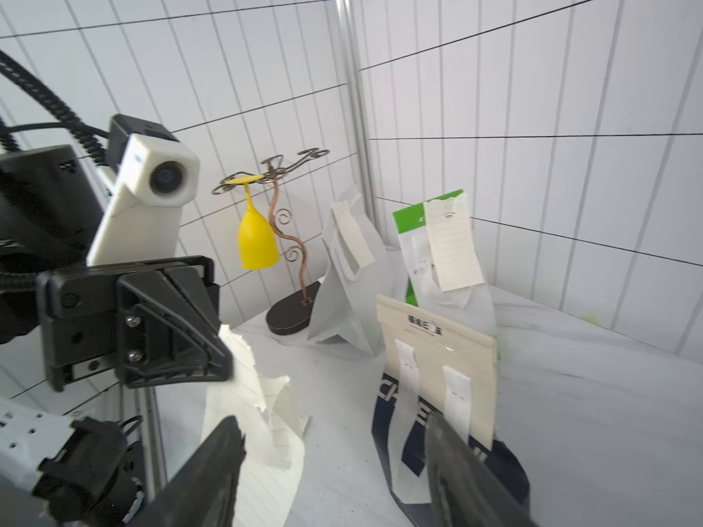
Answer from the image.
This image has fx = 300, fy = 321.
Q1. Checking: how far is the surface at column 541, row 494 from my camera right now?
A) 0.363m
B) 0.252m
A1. A

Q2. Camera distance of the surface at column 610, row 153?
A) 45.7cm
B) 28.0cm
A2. A

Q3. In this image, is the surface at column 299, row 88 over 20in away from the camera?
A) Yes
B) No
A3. A

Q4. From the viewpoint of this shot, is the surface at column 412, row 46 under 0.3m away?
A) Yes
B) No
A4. B

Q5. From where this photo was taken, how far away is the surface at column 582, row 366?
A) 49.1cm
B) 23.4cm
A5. A

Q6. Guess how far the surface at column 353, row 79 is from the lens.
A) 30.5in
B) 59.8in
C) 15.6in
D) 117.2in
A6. A

